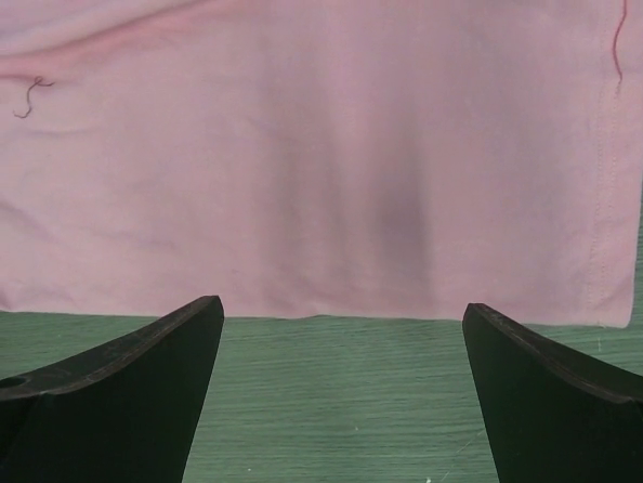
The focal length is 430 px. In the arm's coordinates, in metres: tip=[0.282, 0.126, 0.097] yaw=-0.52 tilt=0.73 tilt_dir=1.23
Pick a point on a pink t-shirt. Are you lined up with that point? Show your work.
Pink t-shirt: pixel (285, 157)
Spot straight below the gripper: (366, 269)
Gap right in the picture ≈ -0.044 m
Gap up in the picture ≈ 0.059 m
Picture right, in the arm's axes = (cos(yaw), sin(yaw)) = (cos(-0.52), sin(-0.52)) = (0.868, -0.497)
Picture up, in the arm's axes = (-sin(yaw), cos(yaw)) = (0.497, 0.868)
Move = gap right · picture right + gap up · picture up = -0.044 · (0.868, -0.497) + 0.059 · (0.497, 0.868) = (-0.009, 0.073) m
New position = tip + move = (0.282, 0.126) + (-0.009, 0.073) = (0.273, 0.199) m
Length of the move = √((-0.009)² + 0.073²) = 0.074 m
Lined up (within 0.02 m)? 0.074 ≥ 0.02, so no
